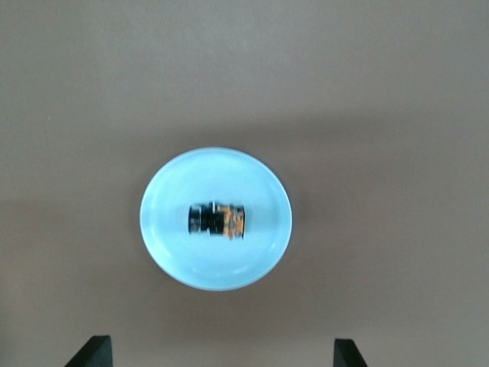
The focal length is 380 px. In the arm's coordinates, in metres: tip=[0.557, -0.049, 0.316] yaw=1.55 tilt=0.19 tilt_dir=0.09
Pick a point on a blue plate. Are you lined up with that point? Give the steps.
Blue plate: at (206, 262)
Where the gripper would land: (234, 181)
Error right in the image ≈ -0.039 m
Error up in the image ≈ -0.109 m
Image right, in the arm's axes = (cos(yaw), sin(yaw)) = (cos(1.55), sin(1.55)) = (0.021, 1.000)
Image up, in the arm's axes = (-sin(yaw), cos(yaw)) = (-1.000, 0.021)
Move = error right × image right + error up × image up = -0.039 × (0.021, 1.000) + (-0.109) × (-1.000, 0.021) = (0.108, -0.041) m
Goal = tip + move = (0.557, -0.049) + (0.108, -0.041) = (0.665, -0.090) m
Length of the move = √(0.108² + (-0.041)²) = 0.116 m
Lined up (within 0.02 m)? 0.116 ≥ 0.02, so no
